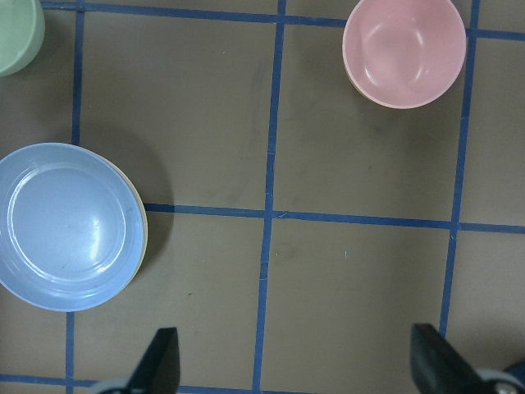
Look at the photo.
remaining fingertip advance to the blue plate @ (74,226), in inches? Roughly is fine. Looks like 13 in.
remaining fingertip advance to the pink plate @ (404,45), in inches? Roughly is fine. Looks like 13 in.
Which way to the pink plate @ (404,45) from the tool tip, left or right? It's right for the pink plate @ (404,45).
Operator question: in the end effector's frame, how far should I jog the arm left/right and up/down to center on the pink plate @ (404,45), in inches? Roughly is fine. It's 6 in right and 8 in up.
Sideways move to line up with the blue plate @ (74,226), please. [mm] I'd say 254 mm left.
